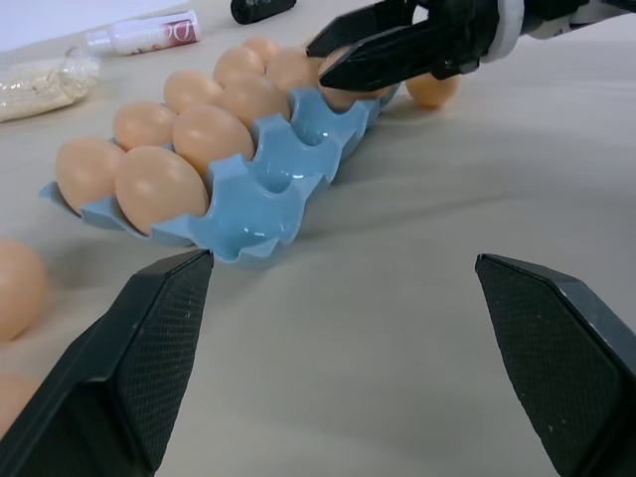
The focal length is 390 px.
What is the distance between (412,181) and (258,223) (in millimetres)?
101

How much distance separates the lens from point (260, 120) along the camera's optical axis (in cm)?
21.9

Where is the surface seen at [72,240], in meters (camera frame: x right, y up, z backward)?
(-0.140, -0.001, -0.221)

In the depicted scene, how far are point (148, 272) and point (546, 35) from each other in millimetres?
245

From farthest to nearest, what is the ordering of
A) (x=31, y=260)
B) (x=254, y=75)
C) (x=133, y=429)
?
(x=254, y=75) → (x=31, y=260) → (x=133, y=429)

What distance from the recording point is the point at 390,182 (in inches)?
9.24

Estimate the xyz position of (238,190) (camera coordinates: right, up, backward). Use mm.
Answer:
(-37, 24, -187)

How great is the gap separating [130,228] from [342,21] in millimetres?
186

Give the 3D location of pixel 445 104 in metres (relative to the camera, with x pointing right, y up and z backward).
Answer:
(0.101, 0.106, -0.307)

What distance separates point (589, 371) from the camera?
0.062 meters

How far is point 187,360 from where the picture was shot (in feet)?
0.276

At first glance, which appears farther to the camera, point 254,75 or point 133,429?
point 254,75

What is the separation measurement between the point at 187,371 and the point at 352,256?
0.380ft

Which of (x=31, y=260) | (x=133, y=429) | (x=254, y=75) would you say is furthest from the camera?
(x=254, y=75)

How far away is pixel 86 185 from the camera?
197mm

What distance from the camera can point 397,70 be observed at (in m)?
0.209

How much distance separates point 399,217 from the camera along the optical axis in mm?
209

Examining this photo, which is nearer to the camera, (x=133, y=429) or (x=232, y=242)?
(x=133, y=429)

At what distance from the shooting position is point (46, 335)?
169 millimetres

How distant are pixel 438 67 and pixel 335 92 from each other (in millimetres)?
65

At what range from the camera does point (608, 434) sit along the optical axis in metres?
0.059

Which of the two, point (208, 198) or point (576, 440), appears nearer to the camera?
point (576, 440)

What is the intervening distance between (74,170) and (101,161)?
0.048 feet
